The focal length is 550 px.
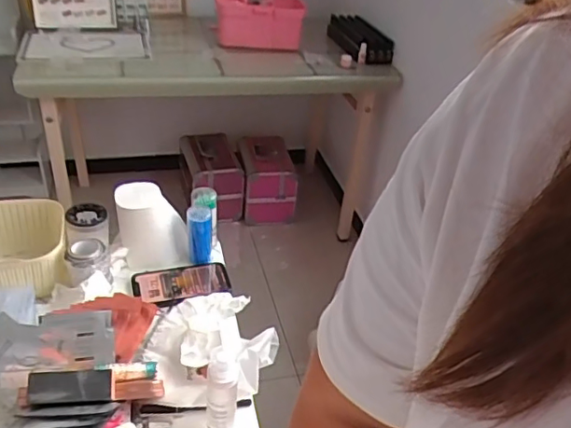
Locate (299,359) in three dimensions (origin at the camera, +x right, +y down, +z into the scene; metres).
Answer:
(0.049, 0.525, 1.977)

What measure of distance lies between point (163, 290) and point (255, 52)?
3.698ft

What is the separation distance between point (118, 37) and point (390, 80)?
920 millimetres

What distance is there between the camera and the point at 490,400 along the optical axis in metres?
0.200

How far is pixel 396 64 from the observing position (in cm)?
183.5

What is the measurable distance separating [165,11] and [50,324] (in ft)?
4.960

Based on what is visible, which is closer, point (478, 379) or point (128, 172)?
point (478, 379)

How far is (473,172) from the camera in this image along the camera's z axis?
0.777 ft

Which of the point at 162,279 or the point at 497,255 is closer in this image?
the point at 497,255

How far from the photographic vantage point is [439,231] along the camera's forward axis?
0.815 feet

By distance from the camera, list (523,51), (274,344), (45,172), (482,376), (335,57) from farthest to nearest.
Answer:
1. (45,172)
2. (335,57)
3. (274,344)
4. (523,51)
5. (482,376)

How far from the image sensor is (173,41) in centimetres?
191.7

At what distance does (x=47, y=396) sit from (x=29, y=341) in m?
0.090

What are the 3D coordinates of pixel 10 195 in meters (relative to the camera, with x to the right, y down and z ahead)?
(-1.175, -0.080, 2.371)

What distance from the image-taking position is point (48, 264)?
0.804 m

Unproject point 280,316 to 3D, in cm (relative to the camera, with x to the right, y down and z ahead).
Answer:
(-1.8, 35.9, 192.0)

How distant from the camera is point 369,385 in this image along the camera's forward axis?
1.086 ft

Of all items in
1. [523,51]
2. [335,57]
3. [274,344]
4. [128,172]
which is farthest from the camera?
[128,172]

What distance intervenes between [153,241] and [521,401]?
76.8cm

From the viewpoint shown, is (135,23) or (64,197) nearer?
(135,23)

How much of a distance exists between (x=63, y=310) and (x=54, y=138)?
4.229ft

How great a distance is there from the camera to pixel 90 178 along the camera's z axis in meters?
2.489

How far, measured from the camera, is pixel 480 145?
23.7 centimetres
